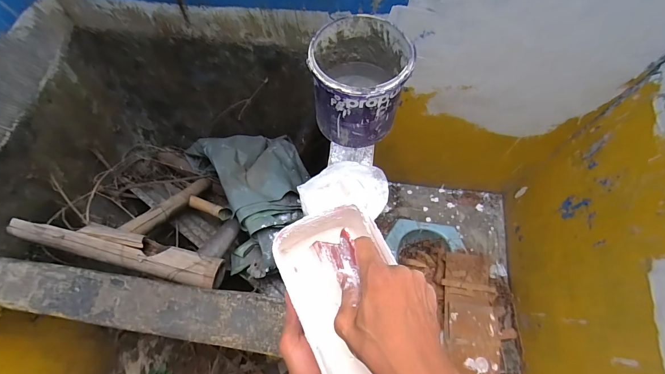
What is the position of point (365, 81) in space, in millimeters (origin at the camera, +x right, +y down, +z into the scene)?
(76, -246, 778)

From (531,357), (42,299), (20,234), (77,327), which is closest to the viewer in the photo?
(42,299)

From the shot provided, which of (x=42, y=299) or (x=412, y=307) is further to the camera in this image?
(x=42, y=299)

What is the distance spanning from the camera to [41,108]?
0.869 m

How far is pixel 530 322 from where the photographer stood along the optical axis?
3.746 ft

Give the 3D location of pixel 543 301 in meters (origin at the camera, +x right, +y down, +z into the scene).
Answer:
(0.691, 0.378, 1.097)

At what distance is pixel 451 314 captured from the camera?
4.051ft

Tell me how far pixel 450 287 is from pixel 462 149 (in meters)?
0.592

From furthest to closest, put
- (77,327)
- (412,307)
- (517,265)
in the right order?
(517,265), (77,327), (412,307)

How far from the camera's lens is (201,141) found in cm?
119.1

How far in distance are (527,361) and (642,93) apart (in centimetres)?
87.1

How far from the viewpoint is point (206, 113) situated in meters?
1.276

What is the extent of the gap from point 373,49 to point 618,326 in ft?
2.852

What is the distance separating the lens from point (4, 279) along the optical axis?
62.8cm

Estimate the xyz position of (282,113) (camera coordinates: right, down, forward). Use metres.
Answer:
(-0.178, -0.262, 1.174)

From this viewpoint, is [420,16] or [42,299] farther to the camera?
[420,16]

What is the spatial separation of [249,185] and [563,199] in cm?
102.7

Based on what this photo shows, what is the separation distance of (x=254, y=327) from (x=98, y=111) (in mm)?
941

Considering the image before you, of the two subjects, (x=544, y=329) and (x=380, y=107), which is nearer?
(x=380, y=107)

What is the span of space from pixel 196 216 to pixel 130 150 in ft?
1.246

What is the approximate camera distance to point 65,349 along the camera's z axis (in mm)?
959

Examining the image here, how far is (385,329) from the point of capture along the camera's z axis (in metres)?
0.264

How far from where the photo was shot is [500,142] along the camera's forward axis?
1370 mm
